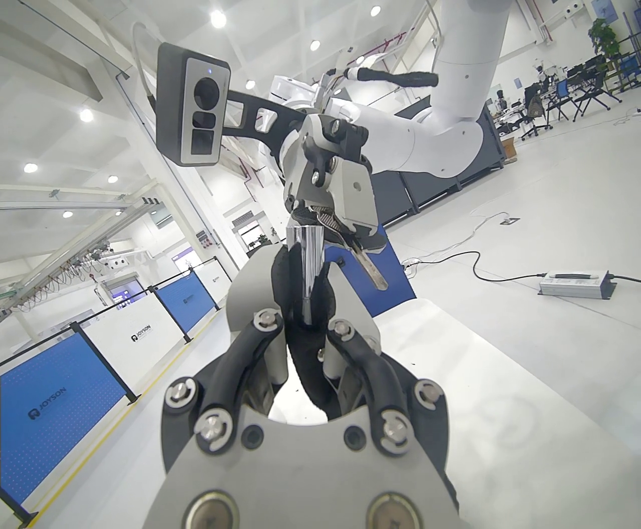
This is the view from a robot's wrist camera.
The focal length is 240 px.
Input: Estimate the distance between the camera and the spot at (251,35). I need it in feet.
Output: About 15.4ft
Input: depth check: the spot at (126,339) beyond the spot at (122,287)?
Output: Nope
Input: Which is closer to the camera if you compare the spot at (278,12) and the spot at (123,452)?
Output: The spot at (123,452)
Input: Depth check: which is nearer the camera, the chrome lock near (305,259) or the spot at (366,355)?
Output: The spot at (366,355)
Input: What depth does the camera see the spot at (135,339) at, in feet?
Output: About 10.8ft
